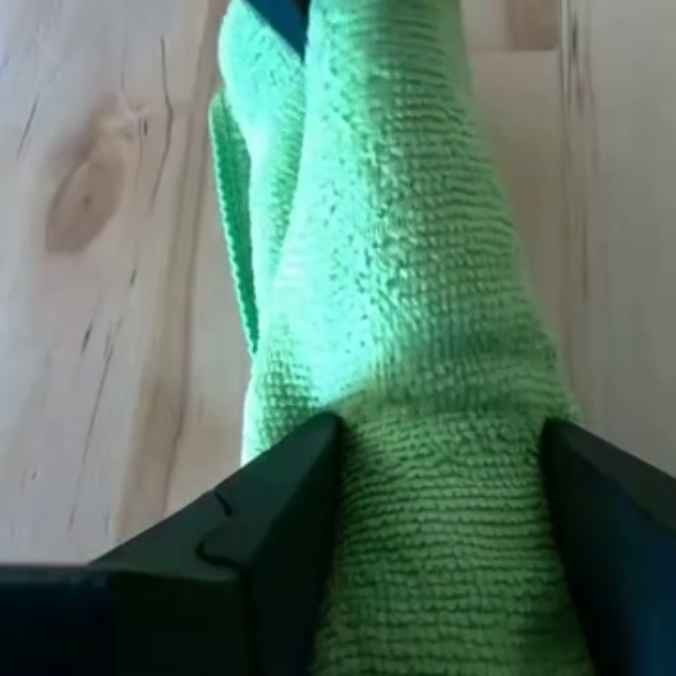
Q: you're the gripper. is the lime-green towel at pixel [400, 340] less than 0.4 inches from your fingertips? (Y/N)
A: N
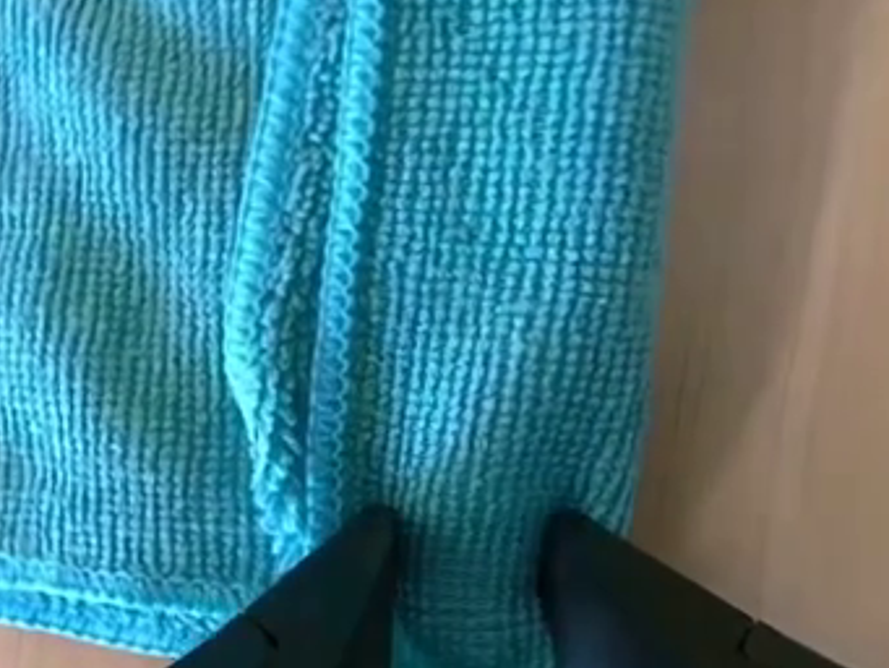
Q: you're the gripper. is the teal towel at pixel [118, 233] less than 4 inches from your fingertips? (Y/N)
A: Y
